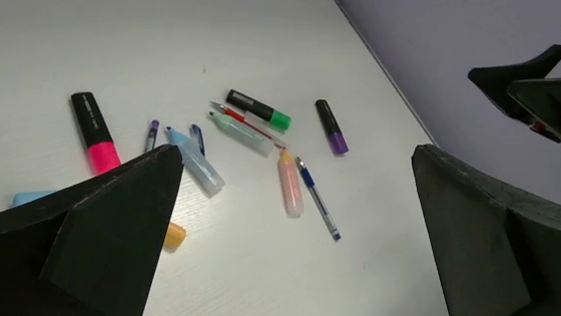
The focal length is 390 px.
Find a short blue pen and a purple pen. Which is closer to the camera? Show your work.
Short blue pen: pixel (303, 169), depth ≈ 58.5 cm
Purple pen: pixel (332, 128), depth ≈ 66.3 cm
Depths: 58.5 < 66.3
Closer: short blue pen
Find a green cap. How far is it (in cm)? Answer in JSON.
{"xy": [281, 120], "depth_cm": 60.2}
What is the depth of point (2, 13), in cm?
45.9
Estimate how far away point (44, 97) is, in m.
0.431
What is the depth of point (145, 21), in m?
0.580
